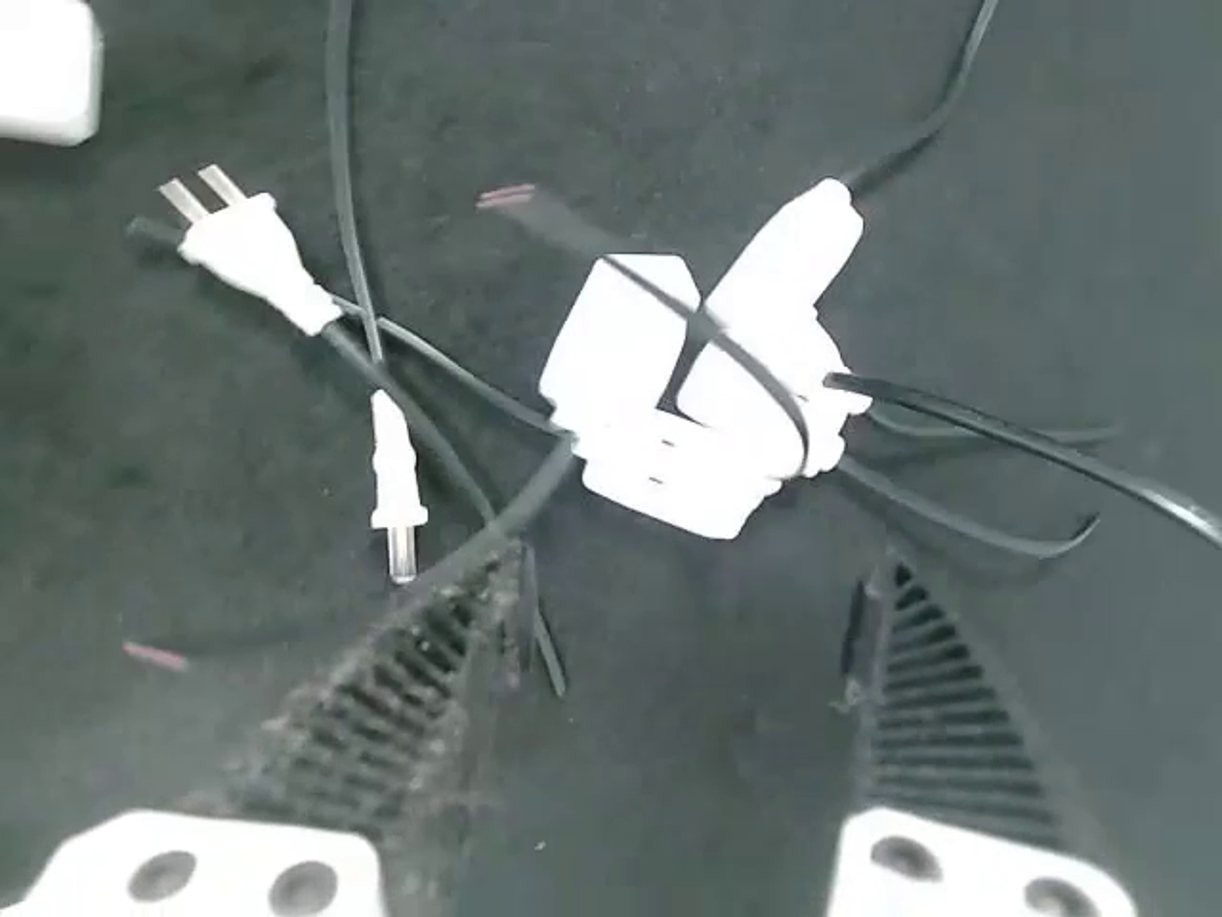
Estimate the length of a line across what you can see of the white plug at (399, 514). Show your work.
Real size ≈ 5.0 cm
Opposite edges: (399, 407), (399, 581)
Size in the image = 581 - 407 = 174 px
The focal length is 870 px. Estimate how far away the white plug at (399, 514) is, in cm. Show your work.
Distance from the camera = focal length * real size / size in the image = 870 * 5.0 / 174 = 25.0 cm
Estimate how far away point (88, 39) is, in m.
0.228
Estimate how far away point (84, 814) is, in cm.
22.9
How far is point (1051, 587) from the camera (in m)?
0.322
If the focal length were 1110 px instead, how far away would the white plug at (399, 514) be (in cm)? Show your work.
Distance from the camera = focal length * real size / size in the image = 1110 * 5.0 / 174 = 31.9 cm
